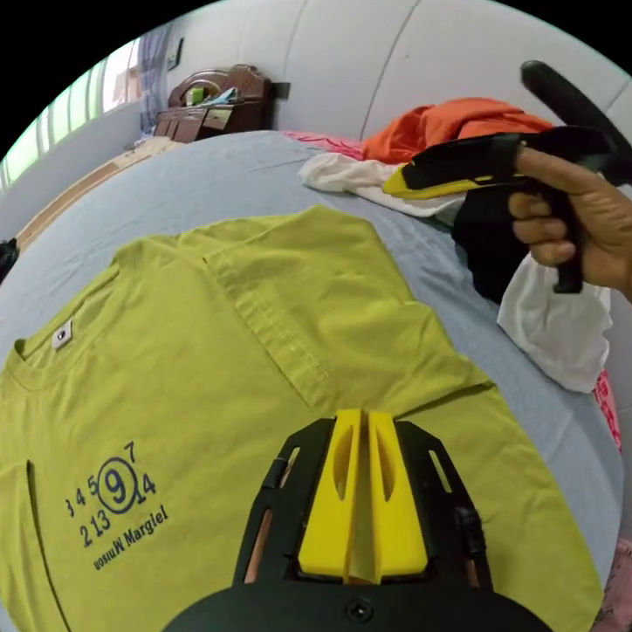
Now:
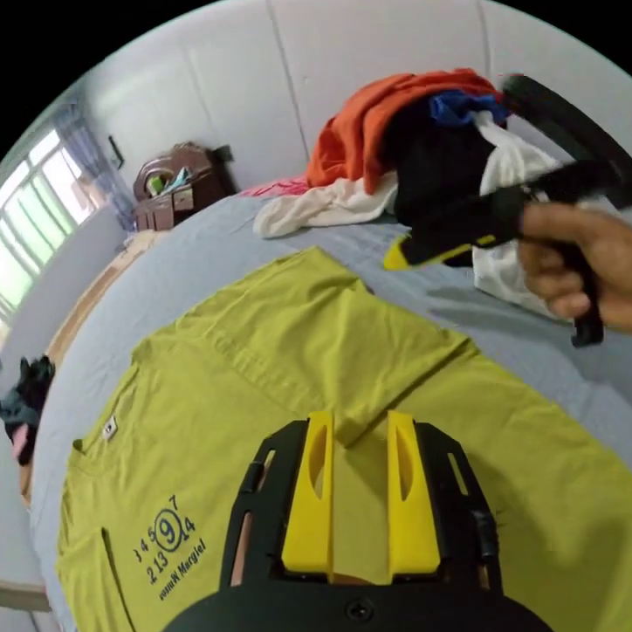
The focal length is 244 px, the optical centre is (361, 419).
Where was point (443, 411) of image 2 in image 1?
[452, 427]
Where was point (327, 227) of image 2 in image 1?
[374, 203]
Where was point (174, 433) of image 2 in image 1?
[146, 364]
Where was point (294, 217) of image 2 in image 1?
[346, 179]
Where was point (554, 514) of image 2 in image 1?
[516, 538]
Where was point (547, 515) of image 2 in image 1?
[511, 537]
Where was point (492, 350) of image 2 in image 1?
[498, 385]
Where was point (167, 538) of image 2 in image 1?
[114, 495]
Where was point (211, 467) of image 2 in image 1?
[191, 420]
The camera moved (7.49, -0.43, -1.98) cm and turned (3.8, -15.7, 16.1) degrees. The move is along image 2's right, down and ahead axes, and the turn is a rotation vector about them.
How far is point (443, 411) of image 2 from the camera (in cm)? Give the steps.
Same point in image 1: (452, 427)
Lens distortion: small
With the camera's turn undone = (452, 427) rotated by (-3.8, 15.7, -16.1) degrees = (539, 406)
Disparity in x = 539 - 443 = 96 px
Pixels from centre = 539 - 361 = 178 px
Depth = (focal length * move right - pixels from centre * move ahead) / disparity = (244 * 7.49 - 178 * (-1.98)) / 96 = (1827.56 - (-352.44)) / 96 = 2180 / 96 = 22.7 cm
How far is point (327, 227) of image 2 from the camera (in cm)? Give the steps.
Same point in image 1: (374, 203)
Lens distortion: too large to triangulate
Estimated depth: about 37.4 cm
